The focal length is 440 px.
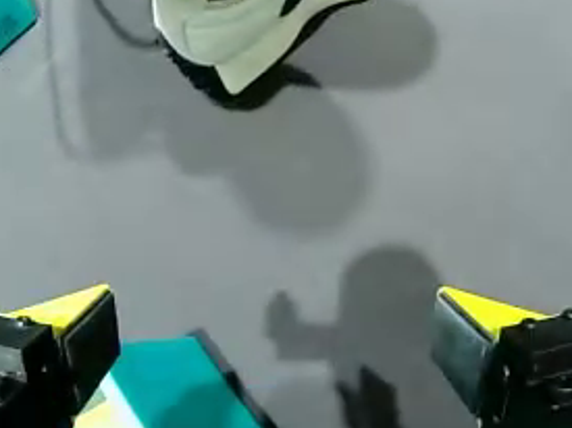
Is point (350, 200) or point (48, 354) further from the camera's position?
point (350, 200)

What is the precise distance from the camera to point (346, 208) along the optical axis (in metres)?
0.327

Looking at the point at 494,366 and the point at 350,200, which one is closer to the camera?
the point at 494,366

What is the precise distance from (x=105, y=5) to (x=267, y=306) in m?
0.357

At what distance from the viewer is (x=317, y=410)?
0.297 m

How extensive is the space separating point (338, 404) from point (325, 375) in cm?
2.4

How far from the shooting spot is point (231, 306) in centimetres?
32.3

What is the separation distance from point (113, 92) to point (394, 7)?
27.5cm

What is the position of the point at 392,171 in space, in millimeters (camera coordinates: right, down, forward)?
(81, -31, 328)

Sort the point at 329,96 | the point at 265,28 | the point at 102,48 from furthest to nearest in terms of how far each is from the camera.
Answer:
the point at 102,48
the point at 329,96
the point at 265,28

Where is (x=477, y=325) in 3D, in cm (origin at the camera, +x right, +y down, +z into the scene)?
(4.2, 2.6, 9.0)

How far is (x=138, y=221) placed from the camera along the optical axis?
0.350 m

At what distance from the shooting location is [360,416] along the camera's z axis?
0.292 meters

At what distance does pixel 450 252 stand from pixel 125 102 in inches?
12.02

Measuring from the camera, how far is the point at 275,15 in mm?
311

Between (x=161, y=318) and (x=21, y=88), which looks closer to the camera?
(x=161, y=318)

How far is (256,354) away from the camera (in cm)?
31.3

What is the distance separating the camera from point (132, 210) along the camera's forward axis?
0.352m

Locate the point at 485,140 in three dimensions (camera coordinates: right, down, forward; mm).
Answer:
(158, -54, 320)

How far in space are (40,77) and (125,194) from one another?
7.23 inches

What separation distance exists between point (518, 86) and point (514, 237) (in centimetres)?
13.1

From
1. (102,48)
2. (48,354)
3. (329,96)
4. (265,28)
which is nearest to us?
(48,354)

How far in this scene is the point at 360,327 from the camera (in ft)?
1.005
